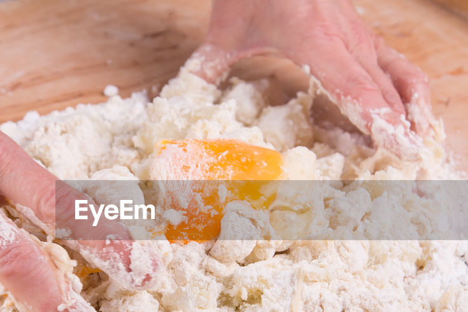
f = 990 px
From this photo, how wide is the egg yolk at (x=213, y=181)? Use a full sentence. The egg yolk at (x=213, y=181) is approximately 45 millimeters in width.
What depth would a depth sensor at the camera report for the egg yolk at (x=213, y=181)? Use a full sentence. The distance from the camera to the egg yolk at (x=213, y=181) comes out to 373 millimeters.
